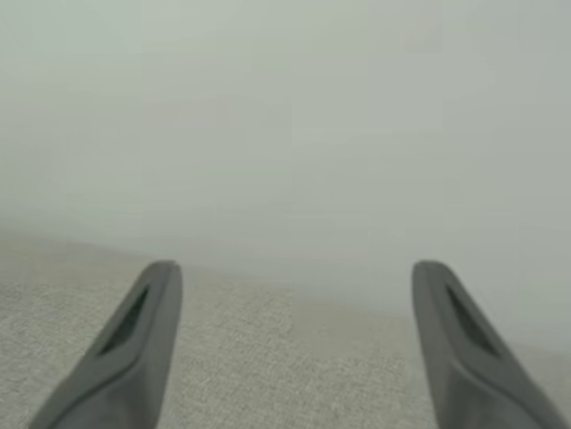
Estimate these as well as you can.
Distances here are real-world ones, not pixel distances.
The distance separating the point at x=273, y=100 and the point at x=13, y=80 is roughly 12.3 inches.
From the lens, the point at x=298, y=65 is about 20.3 inches away.
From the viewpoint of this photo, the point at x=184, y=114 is 22.6 inches away.
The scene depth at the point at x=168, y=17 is 21.6 inches.
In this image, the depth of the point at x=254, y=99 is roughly 21.3 inches.
